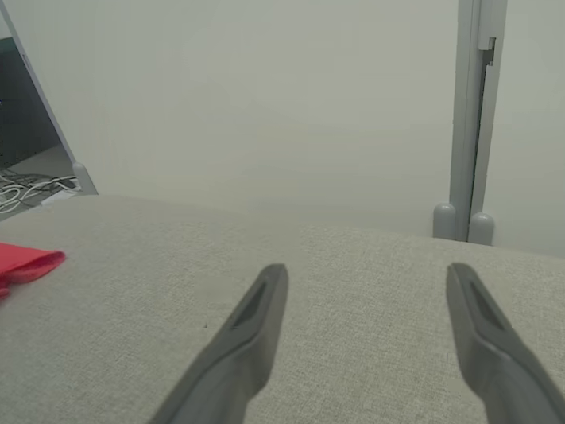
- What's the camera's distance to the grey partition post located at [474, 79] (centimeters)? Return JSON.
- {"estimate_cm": 53.5}
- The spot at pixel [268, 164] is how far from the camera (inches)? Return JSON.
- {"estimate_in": 32.2}
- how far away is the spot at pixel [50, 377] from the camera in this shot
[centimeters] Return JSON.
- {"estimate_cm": 28.2}
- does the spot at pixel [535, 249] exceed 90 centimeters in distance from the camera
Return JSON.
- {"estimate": false}
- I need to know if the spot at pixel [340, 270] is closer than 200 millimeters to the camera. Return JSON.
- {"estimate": false}
